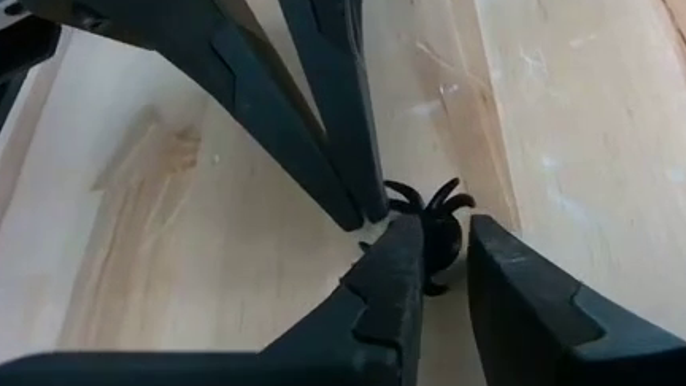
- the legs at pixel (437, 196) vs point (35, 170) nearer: The legs at pixel (437, 196)
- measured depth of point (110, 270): 0.150 metres
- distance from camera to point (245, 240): 0.135 metres
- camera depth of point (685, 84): 0.105 metres
